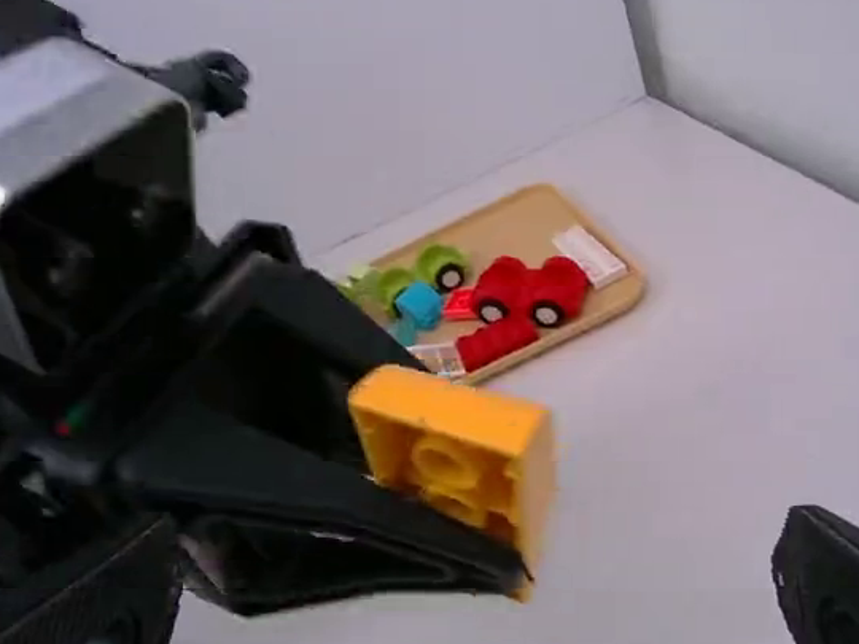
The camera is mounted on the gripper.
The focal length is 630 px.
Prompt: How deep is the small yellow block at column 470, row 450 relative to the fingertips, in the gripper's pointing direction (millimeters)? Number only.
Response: 16

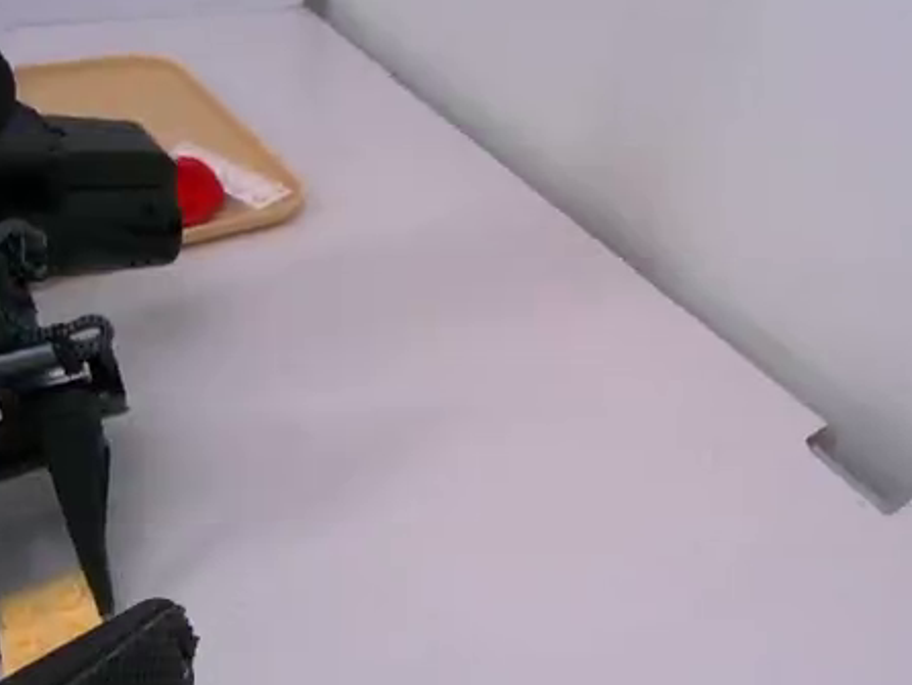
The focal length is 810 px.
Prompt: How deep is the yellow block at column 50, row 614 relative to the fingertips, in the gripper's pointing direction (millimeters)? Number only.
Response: 153

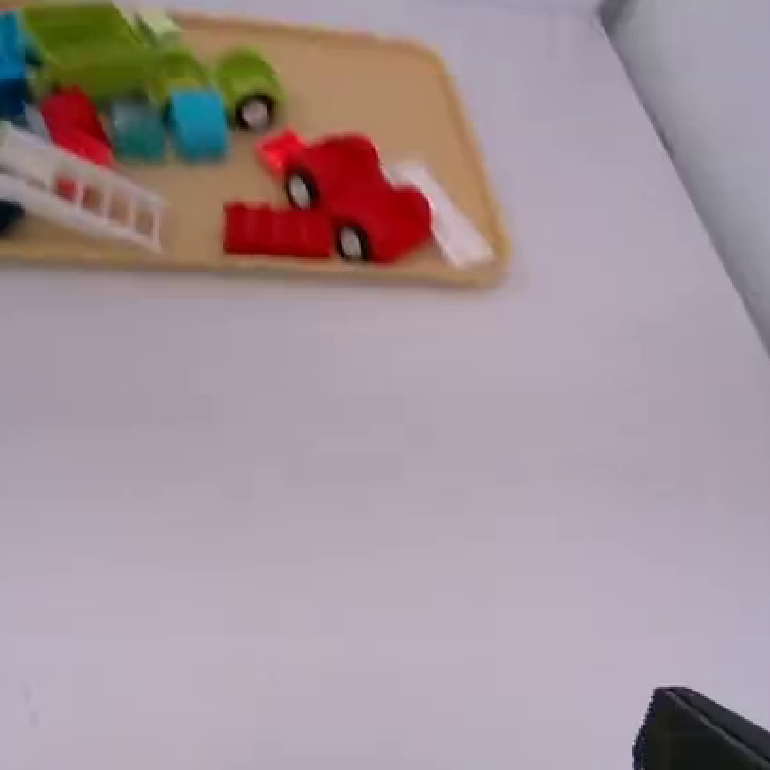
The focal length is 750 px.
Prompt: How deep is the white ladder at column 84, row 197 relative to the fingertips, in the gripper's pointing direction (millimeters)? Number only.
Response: 380

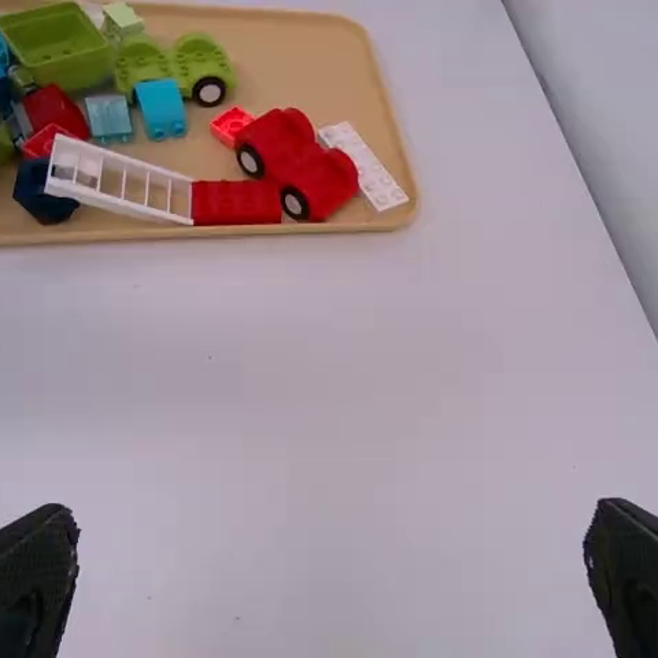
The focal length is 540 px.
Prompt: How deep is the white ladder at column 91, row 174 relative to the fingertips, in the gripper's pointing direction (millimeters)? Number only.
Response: 313

